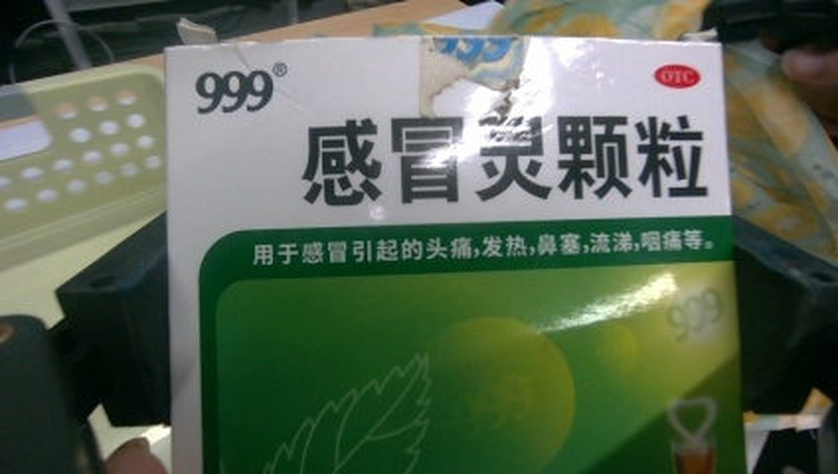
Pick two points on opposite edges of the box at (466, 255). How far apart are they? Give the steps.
Actual size: about 8.2 cm
Edges: (171, 260), (730, 252)
Size in the image = sqrt((730 - 171)^2 + (260 - 252)^2) = 559 px
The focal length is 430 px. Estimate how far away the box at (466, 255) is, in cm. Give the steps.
Depth = focal length * actual size / size in the image = 430 * 8.2 / 559 = 6.3 cm
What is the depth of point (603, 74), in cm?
6.3
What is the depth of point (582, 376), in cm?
6.0
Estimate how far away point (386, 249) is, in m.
0.061
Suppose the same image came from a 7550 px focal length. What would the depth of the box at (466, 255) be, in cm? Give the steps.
Depth = focal length * actual size / size in the image = 7550 * 8.2 / 559 = 110.8 cm
